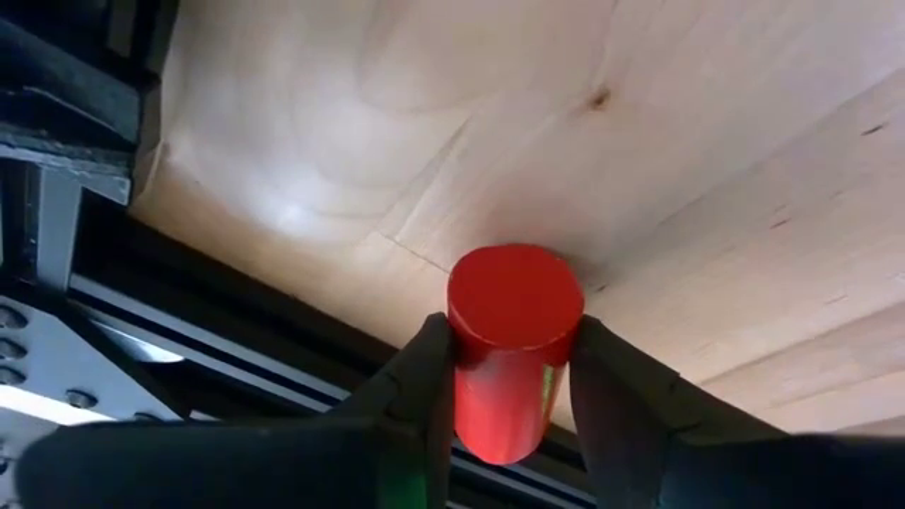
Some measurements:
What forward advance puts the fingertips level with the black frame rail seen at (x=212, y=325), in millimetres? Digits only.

7

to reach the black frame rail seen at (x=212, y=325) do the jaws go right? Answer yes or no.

no

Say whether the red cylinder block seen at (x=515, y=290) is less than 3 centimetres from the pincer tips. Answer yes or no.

yes

